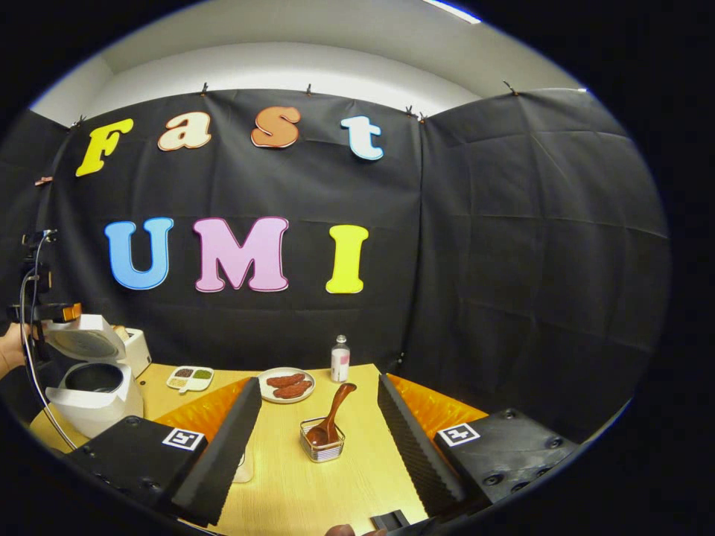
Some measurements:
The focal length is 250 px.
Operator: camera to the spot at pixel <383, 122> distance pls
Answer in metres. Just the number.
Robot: 0.969
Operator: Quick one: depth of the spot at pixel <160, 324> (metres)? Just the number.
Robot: 0.672
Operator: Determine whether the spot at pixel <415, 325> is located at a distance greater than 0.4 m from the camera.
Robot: yes
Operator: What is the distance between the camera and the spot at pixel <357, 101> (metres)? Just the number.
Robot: 0.913
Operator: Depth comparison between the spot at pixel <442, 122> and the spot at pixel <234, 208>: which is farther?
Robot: spot at pixel <442, 122>
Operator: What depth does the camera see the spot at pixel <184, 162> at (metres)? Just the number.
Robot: 0.652
